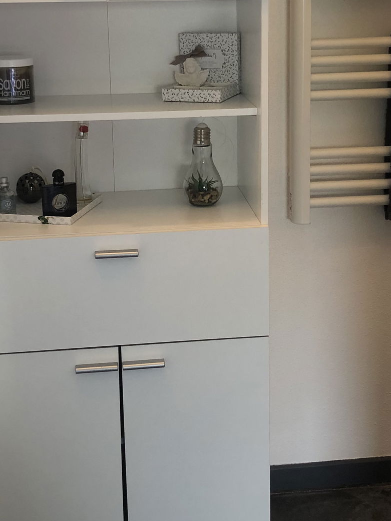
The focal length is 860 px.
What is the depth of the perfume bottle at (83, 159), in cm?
187.7
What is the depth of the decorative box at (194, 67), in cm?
187.7
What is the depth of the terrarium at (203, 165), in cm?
187.3
